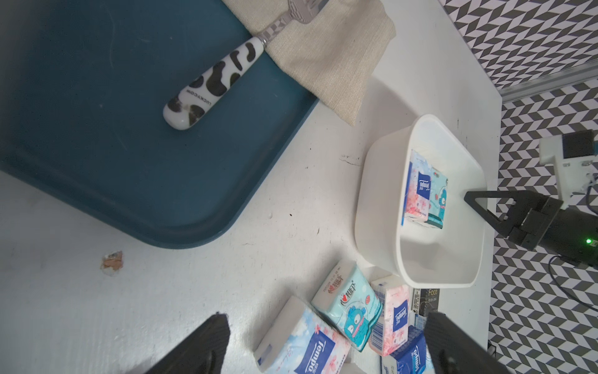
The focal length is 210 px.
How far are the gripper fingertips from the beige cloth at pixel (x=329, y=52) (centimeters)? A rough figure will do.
Something like 19cm.
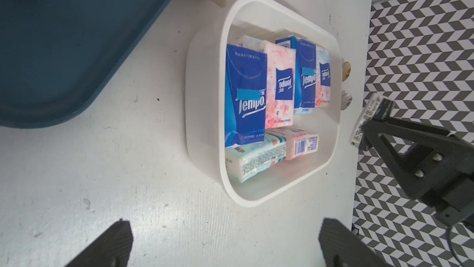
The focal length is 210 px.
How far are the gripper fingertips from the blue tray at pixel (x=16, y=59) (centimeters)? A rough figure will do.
Something like 14cm.
